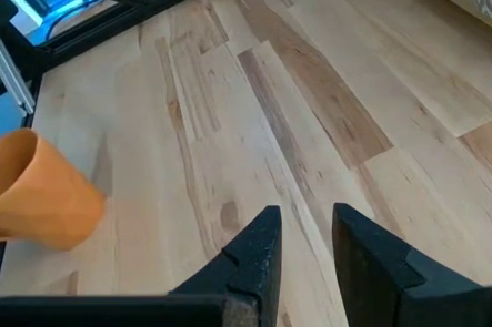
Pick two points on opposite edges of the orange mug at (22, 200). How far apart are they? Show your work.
Real size: about 9.8 cm
Edges: (20, 239), (26, 129)
Apparent size = sqrt((26 - 20)^2 + (239 - 129)^2) = 110 px
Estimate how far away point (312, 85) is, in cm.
38.0
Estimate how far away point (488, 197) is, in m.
0.25
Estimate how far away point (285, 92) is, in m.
0.39
